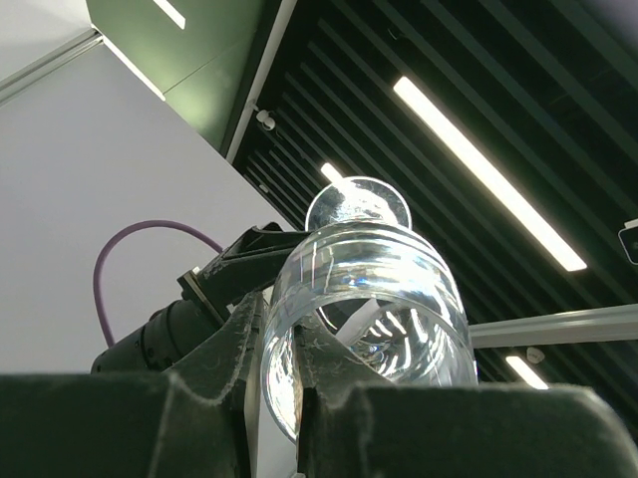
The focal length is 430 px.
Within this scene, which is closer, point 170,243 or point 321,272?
point 321,272

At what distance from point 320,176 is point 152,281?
7.495 ft

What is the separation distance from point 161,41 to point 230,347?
9.432 feet

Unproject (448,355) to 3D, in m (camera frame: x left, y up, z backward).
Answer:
(-0.044, -0.040, -0.152)

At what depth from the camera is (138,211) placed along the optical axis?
917mm

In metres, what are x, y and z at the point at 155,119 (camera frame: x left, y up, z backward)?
(0.392, 0.287, -0.992)

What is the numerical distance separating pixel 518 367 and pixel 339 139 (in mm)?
1864

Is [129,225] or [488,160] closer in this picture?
[129,225]

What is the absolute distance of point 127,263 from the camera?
0.876 meters

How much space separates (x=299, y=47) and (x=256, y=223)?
1623 mm

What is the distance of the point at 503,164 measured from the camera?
200.4cm

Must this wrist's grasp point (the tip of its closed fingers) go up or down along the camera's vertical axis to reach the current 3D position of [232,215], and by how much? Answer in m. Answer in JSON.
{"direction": "up", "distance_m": 0.075}

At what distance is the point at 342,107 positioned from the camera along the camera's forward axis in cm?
239.7

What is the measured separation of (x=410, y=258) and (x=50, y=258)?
890mm

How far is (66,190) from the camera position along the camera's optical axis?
2.869ft

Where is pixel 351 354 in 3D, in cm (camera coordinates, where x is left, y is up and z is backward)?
(-0.6, -2.4, -8.9)

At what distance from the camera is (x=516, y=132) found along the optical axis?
1.816 m

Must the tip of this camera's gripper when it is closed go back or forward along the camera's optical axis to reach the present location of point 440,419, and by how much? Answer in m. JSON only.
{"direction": "back", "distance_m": 0.116}

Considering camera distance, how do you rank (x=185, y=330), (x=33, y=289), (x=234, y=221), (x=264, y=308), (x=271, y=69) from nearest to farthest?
(x=264, y=308), (x=185, y=330), (x=33, y=289), (x=234, y=221), (x=271, y=69)

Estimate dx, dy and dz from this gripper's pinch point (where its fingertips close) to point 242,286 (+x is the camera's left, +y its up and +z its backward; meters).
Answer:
(0.024, -0.004, -0.069)

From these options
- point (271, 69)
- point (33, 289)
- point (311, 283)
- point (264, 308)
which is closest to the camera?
point (264, 308)

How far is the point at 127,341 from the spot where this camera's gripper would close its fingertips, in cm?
18.3

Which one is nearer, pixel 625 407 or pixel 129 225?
pixel 129 225

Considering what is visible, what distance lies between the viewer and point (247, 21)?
6.849 feet

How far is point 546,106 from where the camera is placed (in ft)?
5.579

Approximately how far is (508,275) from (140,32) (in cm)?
260.6

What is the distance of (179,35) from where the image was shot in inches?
96.10
